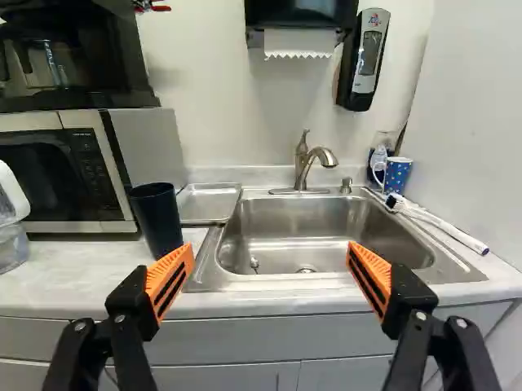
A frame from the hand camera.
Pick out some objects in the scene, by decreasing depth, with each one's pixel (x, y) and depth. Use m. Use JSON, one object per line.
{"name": "stainless steel sink", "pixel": [267, 242], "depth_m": 0.814}
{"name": "metal faucet", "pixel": [305, 157], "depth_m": 0.745}
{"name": "soap dispenser", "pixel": [302, 150], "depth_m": 0.742}
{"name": "metal tray", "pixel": [199, 204], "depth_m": 0.734}
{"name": "blue paper cup", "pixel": [398, 169], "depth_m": 0.721}
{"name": "white dish brush", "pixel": [395, 202], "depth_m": 0.634}
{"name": "black paper towel dispenser", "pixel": [259, 14], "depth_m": 0.490}
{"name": "silver microwave", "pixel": [76, 170], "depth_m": 0.429}
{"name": "black cup", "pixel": [154, 205], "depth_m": 0.386}

